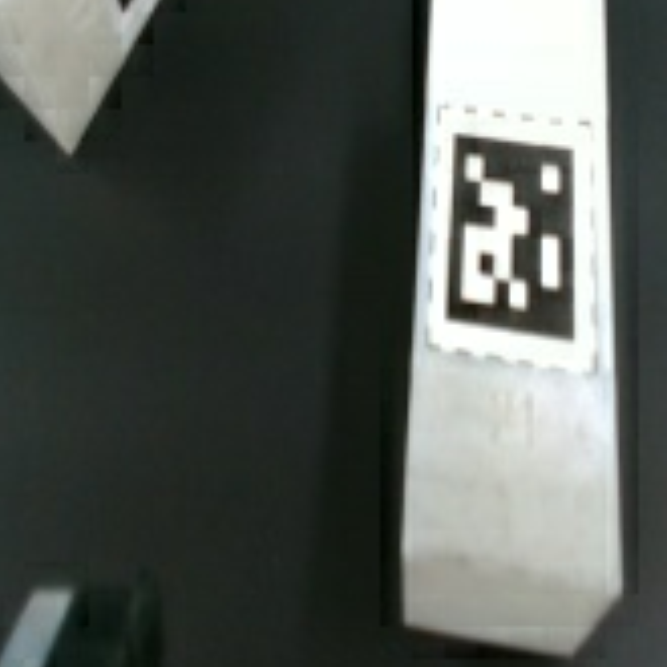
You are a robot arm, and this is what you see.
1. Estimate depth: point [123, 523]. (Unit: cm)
approximately 12.6 cm
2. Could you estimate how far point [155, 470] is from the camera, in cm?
approximately 12.8 cm
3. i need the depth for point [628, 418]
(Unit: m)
approximately 0.120 m
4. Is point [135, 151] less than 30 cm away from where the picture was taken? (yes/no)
yes
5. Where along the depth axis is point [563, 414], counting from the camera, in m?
approximately 0.089 m
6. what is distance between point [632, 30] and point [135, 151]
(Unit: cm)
approximately 11.3 cm
